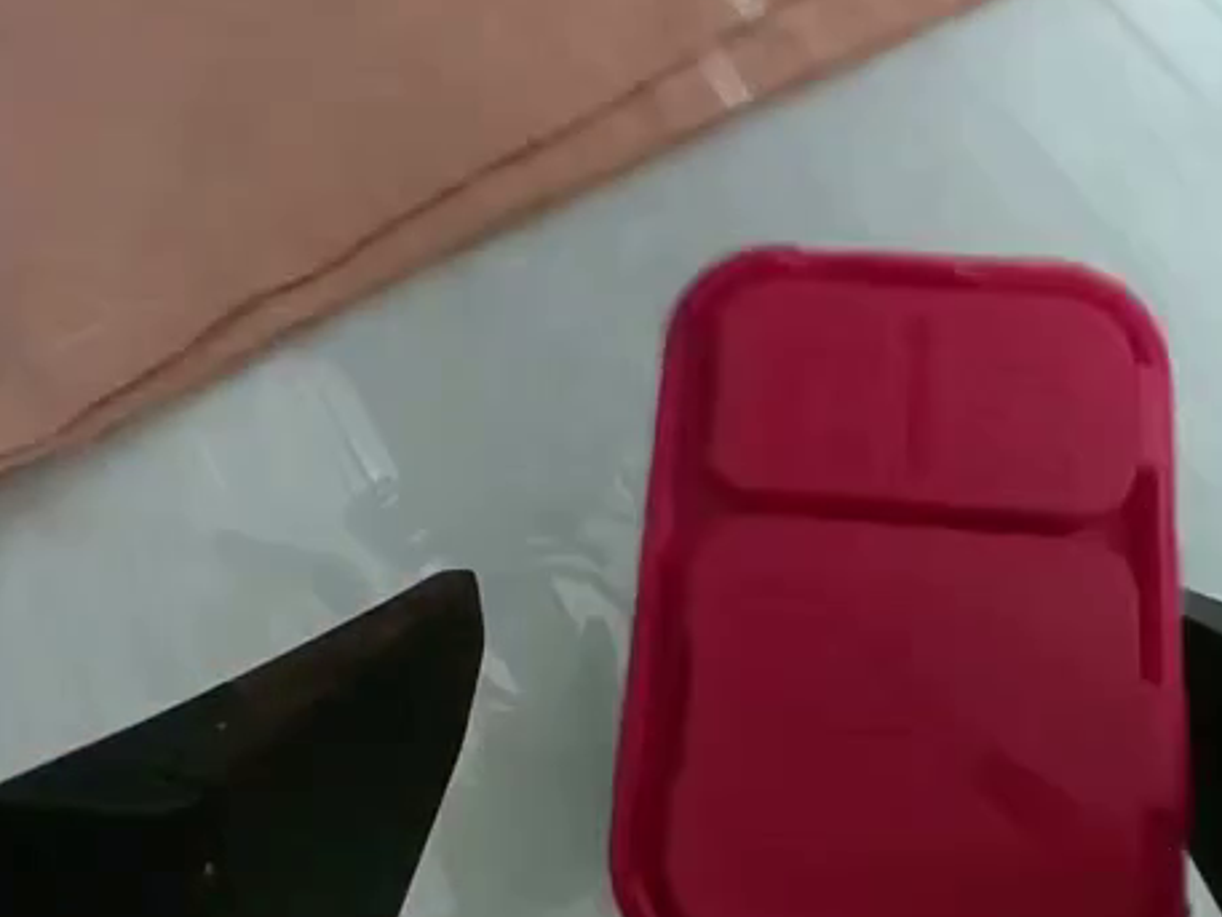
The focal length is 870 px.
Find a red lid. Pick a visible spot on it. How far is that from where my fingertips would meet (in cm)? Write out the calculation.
Where the fingertips would meet: pixel (798, 606), depth ~ 10.9 cm
Red lid: pixel (902, 771), depth ~ 7.7 cm
Forward = object depth - fingertip depth = 7.7 - 10.9 = -3.2 cm
Right of the fingertips ~ 0.6 cm
Down from the fingertips ~ 0.9 cm
Total distance = sqrt(forward**2 + right**2 + down**2) = sqrt((-3.2)**2 + 0.6**2 + 0.9**2) = 3.4 cm
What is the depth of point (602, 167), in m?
0.18
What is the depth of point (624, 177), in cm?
18.2
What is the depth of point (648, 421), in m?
0.17
